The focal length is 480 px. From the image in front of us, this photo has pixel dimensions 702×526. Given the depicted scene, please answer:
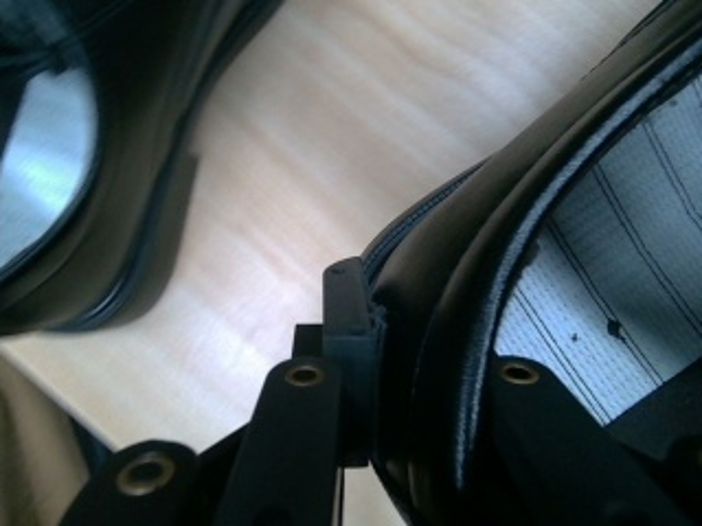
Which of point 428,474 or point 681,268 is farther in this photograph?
point 681,268

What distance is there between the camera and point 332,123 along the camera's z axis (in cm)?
21.3

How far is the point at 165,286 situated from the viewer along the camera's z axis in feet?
0.727

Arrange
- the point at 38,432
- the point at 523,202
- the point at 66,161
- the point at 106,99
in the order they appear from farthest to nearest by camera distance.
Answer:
the point at 38,432
the point at 66,161
the point at 106,99
the point at 523,202

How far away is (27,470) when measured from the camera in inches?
10.83

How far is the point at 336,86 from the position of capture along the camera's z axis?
0.694 ft

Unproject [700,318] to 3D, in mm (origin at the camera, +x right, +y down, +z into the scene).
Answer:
(150, 24, 206)

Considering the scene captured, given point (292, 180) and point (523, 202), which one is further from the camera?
point (292, 180)

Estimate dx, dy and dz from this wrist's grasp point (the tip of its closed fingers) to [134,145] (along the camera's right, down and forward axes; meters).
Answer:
(-0.078, -0.045, 0.042)

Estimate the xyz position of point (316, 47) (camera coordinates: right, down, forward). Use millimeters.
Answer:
(-15, -96, 210)

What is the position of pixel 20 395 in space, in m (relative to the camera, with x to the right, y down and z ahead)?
(-0.200, 0.080, 0.282)

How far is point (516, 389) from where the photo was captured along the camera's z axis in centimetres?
6.9

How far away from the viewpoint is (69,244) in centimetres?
14.8

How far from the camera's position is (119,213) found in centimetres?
16.3

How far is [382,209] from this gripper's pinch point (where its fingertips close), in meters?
0.107

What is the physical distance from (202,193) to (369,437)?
0.166m

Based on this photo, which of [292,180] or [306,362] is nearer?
[306,362]

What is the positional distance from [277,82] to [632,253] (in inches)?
6.77

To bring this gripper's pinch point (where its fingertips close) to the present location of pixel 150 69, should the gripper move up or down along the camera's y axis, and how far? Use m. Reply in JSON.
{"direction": "up", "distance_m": 0.068}

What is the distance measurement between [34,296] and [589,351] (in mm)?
216

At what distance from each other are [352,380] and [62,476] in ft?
0.957

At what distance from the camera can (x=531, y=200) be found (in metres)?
0.066

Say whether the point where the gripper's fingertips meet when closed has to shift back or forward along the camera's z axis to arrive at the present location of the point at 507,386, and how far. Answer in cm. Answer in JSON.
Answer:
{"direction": "back", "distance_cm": 4.2}

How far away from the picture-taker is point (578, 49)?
206mm

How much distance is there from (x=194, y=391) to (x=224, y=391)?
1.5 cm

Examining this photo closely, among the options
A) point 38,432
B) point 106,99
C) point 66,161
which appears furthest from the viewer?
point 38,432

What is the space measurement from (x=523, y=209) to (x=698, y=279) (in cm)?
18.7
